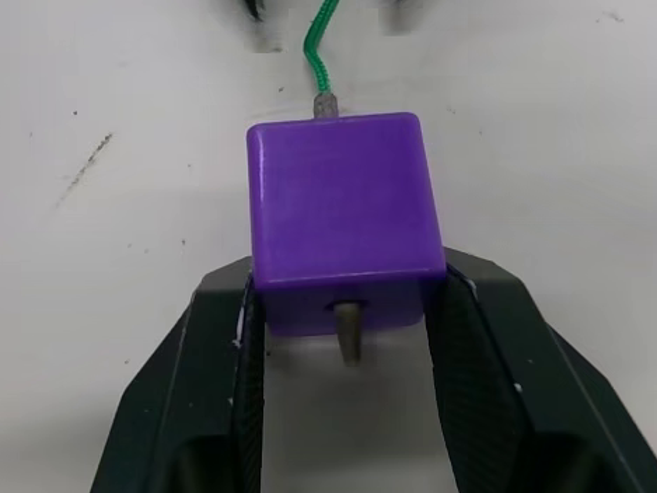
the purple plastic cube at [343, 219] distance to camera:
8.2 cm
closer to camera (point [534, 367] vs point [28, 482]):
Point [534, 367]
point [579, 219] observed depth:
11.7 cm
